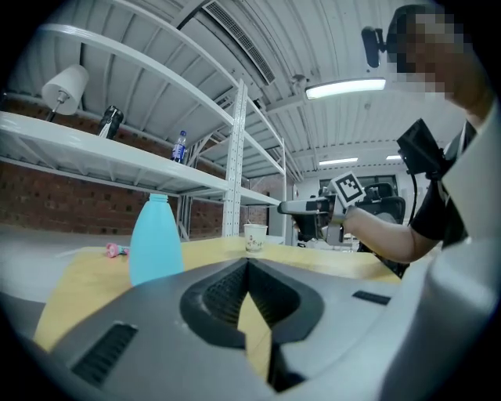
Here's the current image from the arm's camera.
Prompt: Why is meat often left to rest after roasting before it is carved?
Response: So it keeps more of its juices

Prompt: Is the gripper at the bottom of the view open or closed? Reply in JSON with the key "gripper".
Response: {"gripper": "open"}

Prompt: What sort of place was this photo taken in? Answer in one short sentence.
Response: It is an indoor workspace with metal shelving, a brick wall and ceiling lights.

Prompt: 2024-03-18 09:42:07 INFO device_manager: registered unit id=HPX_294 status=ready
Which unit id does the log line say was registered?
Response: HPX_294

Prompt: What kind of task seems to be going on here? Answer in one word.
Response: Grasping

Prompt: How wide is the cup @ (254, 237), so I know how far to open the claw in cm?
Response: 6.4cm

